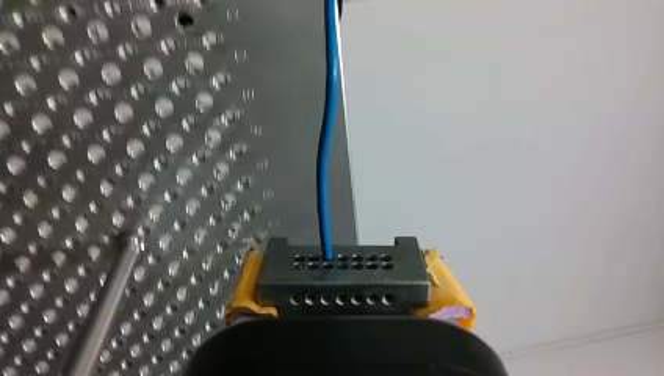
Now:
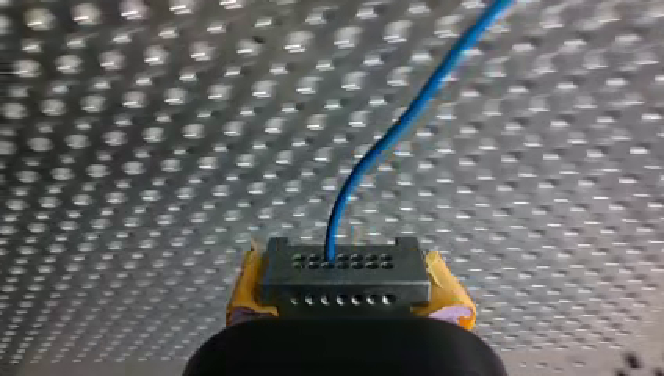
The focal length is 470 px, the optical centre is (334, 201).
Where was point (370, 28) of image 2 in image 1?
out of view
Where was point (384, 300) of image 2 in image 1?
moved
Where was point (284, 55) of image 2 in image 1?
out of view
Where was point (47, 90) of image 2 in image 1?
out of view
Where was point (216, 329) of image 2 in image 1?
out of view
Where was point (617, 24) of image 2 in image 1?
out of view
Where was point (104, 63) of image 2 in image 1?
out of view
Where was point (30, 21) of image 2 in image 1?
out of view
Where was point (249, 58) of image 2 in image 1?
out of view
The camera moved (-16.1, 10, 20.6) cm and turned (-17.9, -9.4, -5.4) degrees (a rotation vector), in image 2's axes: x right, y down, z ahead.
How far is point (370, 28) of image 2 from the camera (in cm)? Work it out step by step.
Match in image 1: out of view, so can't triangulate
Depth by eye ≈ 18.7 cm
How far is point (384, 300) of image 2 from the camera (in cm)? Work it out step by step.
Match in image 1: it moved, so can't triangulate
Depth by eye ≈ 11.3 cm
